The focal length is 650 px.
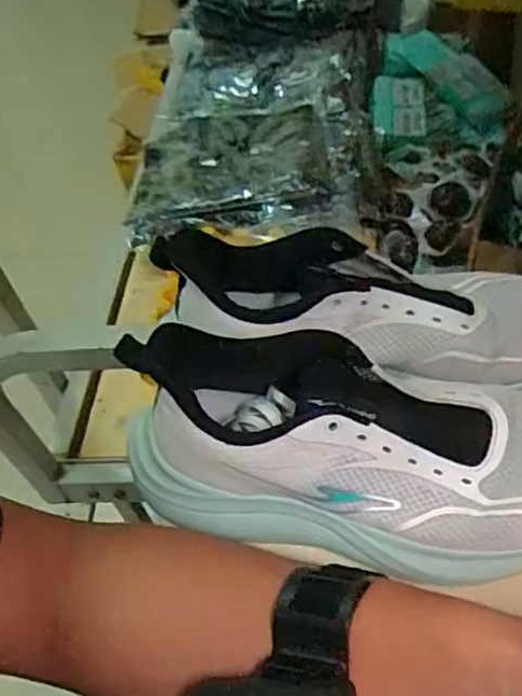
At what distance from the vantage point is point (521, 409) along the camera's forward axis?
35.0 centimetres

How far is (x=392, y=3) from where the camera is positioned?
141.3cm

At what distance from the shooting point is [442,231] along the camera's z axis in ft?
3.31

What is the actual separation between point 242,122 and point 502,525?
40.06 inches

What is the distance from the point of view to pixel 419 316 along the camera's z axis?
388 mm

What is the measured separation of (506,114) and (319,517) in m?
1.03

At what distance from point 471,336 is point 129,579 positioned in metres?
0.23

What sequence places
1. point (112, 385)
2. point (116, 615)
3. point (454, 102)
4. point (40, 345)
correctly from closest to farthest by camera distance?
point (116, 615)
point (40, 345)
point (112, 385)
point (454, 102)

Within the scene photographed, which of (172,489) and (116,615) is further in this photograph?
(172,489)

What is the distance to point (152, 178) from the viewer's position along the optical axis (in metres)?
1.15

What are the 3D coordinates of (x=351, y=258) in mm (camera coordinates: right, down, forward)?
(58, -55, 419)

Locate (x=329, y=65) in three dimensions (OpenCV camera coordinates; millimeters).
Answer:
(138, -523, 1314)

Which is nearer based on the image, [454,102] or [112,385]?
[112,385]

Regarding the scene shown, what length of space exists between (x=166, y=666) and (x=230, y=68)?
123.4cm

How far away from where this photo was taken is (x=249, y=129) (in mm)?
1200

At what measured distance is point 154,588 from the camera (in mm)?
310

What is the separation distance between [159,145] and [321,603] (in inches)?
40.86

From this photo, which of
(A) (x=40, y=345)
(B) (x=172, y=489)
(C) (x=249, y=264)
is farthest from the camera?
(A) (x=40, y=345)

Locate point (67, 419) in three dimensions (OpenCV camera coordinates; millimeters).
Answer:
(-262, 103, 940)

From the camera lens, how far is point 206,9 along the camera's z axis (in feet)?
4.63

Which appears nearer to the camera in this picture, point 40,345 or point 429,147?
point 40,345

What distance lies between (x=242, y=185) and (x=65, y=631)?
83.6 centimetres

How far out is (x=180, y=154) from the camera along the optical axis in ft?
3.76
